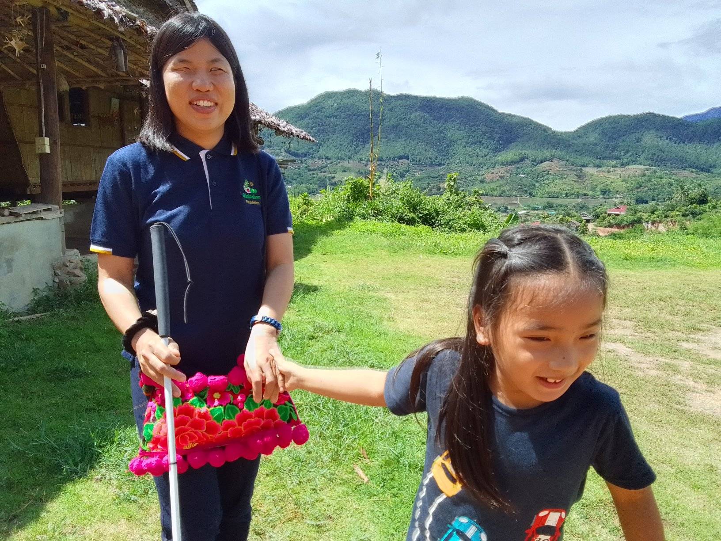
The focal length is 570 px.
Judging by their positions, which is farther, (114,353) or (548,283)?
(114,353)

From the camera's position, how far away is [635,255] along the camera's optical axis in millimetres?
10469

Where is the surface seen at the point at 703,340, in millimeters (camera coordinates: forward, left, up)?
(5562, -3341, -685)

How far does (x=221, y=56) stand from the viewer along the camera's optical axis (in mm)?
1459

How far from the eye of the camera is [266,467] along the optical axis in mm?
2826

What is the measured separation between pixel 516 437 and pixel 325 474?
5.72 feet

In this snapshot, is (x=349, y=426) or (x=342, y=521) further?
(x=349, y=426)

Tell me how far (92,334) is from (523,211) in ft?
35.7

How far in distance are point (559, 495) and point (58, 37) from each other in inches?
279

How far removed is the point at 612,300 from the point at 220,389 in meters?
6.70

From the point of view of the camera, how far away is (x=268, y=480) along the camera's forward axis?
8.95 feet

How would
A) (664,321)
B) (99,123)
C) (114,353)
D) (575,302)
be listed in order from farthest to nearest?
(99,123) > (664,321) > (114,353) > (575,302)

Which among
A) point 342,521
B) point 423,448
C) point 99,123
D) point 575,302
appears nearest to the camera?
point 575,302

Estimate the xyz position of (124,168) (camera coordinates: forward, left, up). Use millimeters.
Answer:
(1374, 567, 245)

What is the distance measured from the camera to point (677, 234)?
14.4 metres

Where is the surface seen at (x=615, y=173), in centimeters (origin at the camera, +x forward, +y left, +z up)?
(6869, -3059, 1165)

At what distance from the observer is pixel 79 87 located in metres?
8.40

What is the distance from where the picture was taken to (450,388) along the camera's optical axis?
4.17 ft

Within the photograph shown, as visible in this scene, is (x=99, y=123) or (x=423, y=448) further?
(x=99, y=123)

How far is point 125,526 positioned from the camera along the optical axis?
2.40m

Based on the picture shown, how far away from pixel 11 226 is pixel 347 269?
4527 mm

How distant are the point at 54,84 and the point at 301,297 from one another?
3313mm

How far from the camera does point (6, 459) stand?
2822 millimetres
